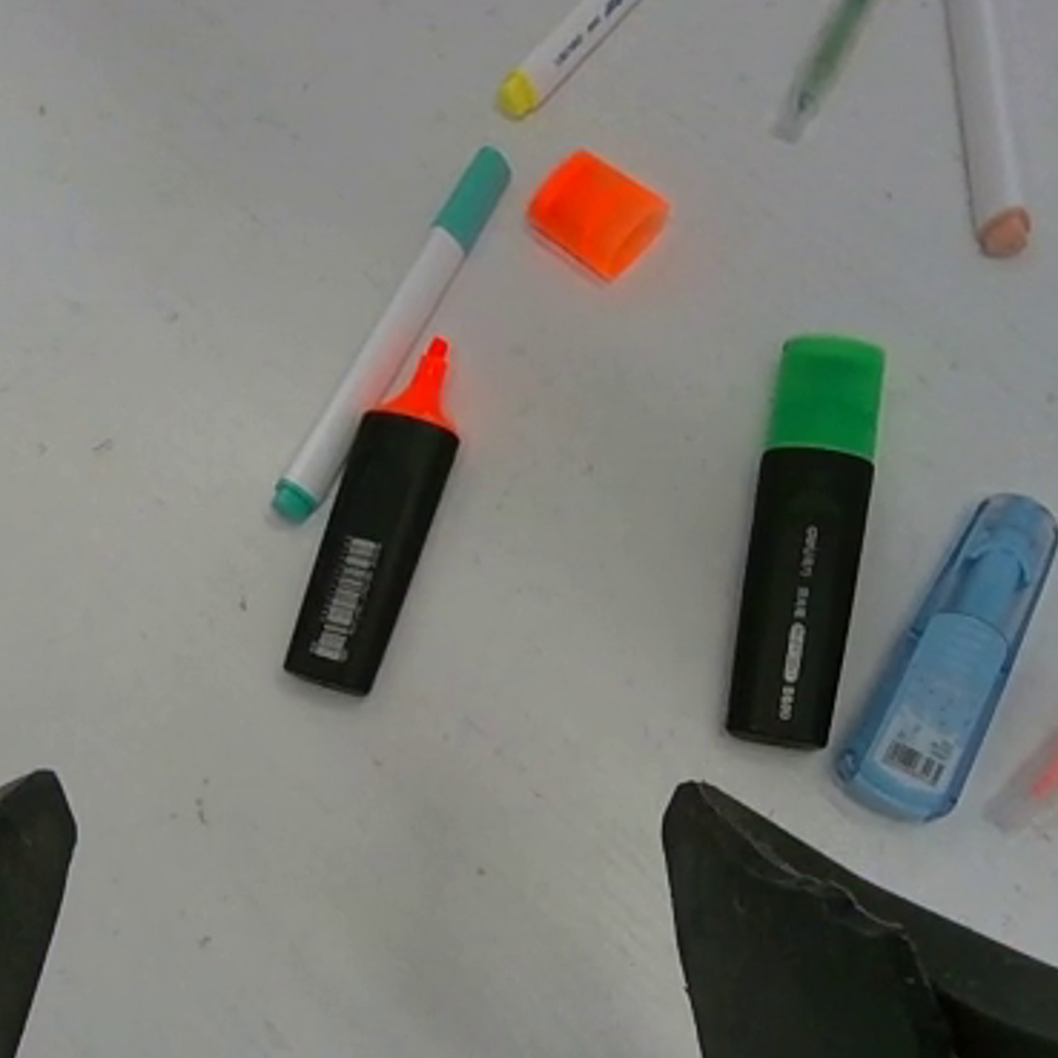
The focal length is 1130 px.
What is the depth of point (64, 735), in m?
0.304
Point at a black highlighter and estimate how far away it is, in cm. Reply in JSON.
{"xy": [815, 480], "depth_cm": 27.4}
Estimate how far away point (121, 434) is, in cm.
32.5
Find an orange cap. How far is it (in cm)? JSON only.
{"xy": [592, 207], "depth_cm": 30.8}
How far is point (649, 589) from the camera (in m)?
0.290
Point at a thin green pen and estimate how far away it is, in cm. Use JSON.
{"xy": [841, 30], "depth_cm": 32.3}
